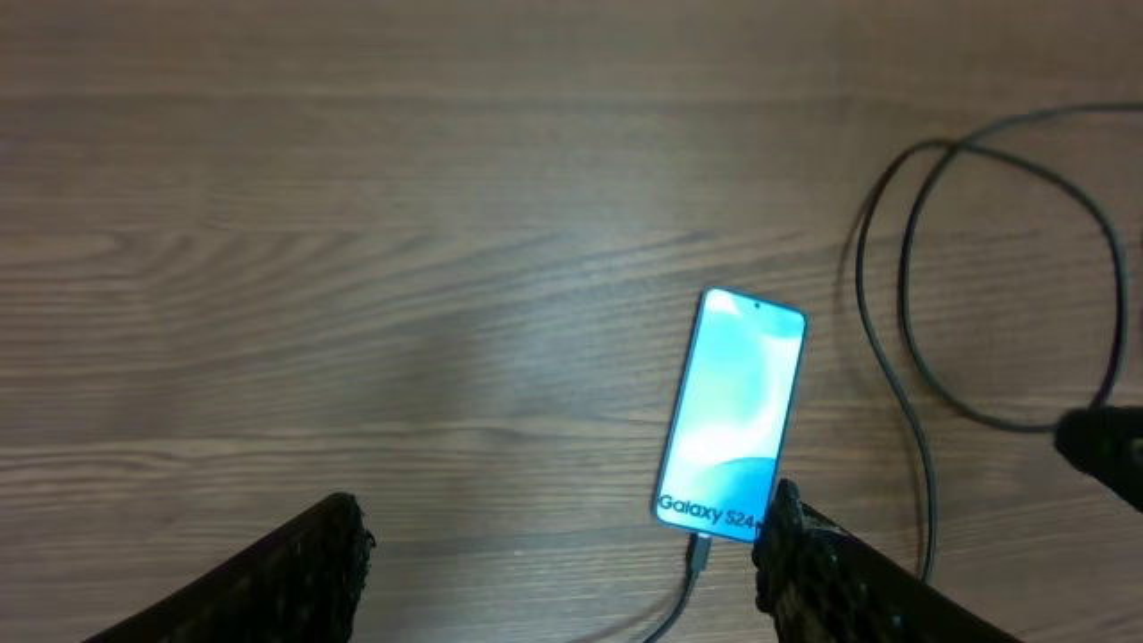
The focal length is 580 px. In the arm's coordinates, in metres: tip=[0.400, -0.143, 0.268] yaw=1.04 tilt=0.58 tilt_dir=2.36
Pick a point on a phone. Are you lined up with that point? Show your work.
Phone: at (740, 374)
Where the gripper would land: (500, 420)
Offset right in the image ≈ 0.156 m
Offset up in the image ≈ 0.030 m
Image right, in the arm's axes = (cos(yaw), sin(yaw)) = (cos(1.04), sin(1.04)) = (0.506, 0.862)
Image up, in the arm's axes = (-sin(yaw), cos(yaw)) = (-0.862, 0.506)
Move = offset right × image right + offset up × image up = 0.156 × (0.506, 0.862) + 0.030 × (-0.862, 0.506) = (0.053, 0.150) m
New position = tip + move = (0.400, -0.143) + (0.053, 0.150) = (0.453, 0.007) m
Distance to move = √(0.053² + 0.150²) = 0.159 m
Lined up (within 0.02 m)? 0.159 ≥ 0.02, so no
